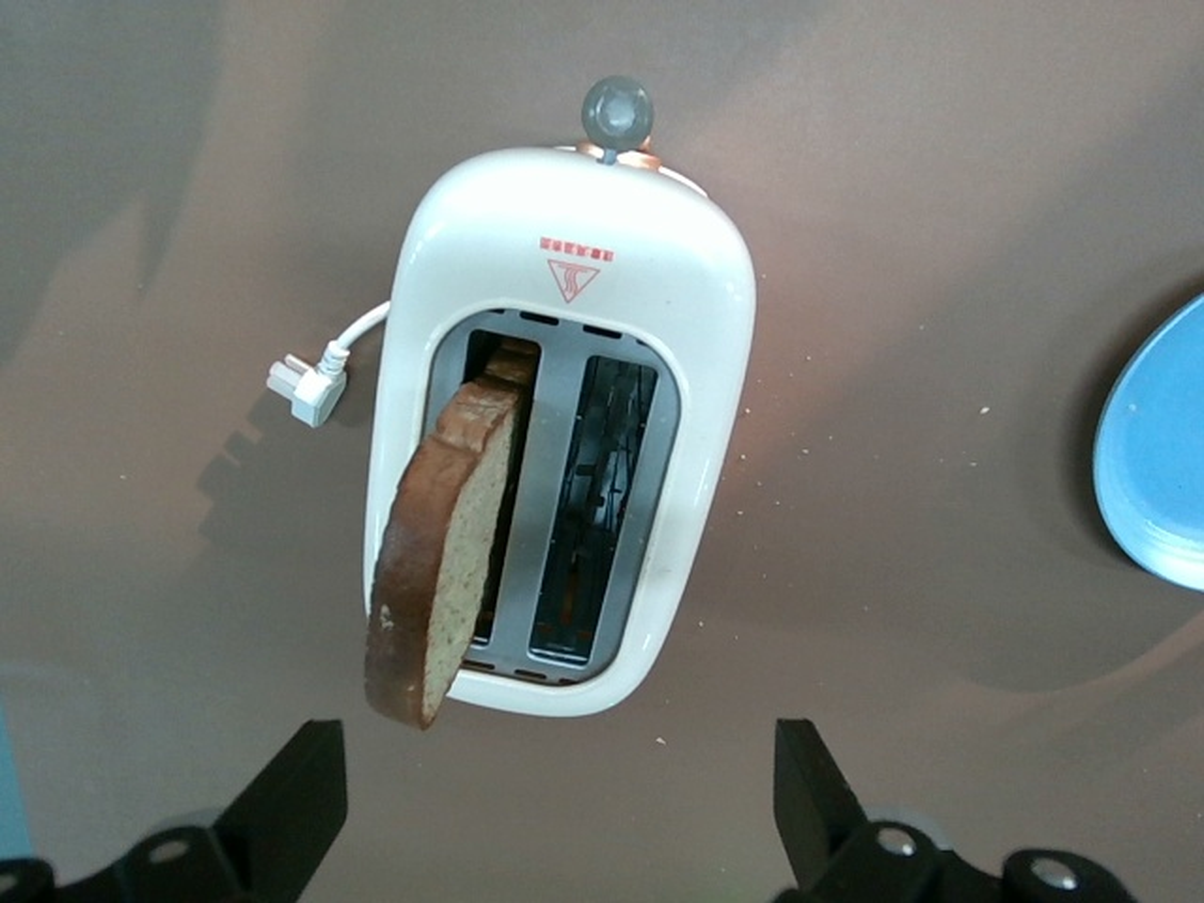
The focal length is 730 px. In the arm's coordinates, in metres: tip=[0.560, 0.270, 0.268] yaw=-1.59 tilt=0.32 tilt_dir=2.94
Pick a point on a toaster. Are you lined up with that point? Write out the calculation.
Toaster: pixel (565, 484)
Going straight down, the gripper lands at: (599, 497)
Gap right in the picture ≈ -0.013 m
Gap up in the picture ≈ 0.007 m
Picture right, in the arm's axes = (cos(yaw), sin(yaw)) = (cos(-1.59), sin(-1.59)) = (-0.019, -1.000)
Picture up, in the arm's axes = (-sin(yaw), cos(yaw)) = (1.000, -0.019)
Move = gap right · picture right + gap up · picture up = -0.013 · (-0.019, -1.000) + 0.007 · (1.000, -0.019) = (0.007, 0.013) m
Goal = tip + move = (0.560, 0.270) + (0.007, 0.013) = (0.567, 0.283) m
Distance to move = √(0.007² + 0.013²) = 0.015 m
Lined up (within 0.02 m)? 0.015 < 0.02, so yes
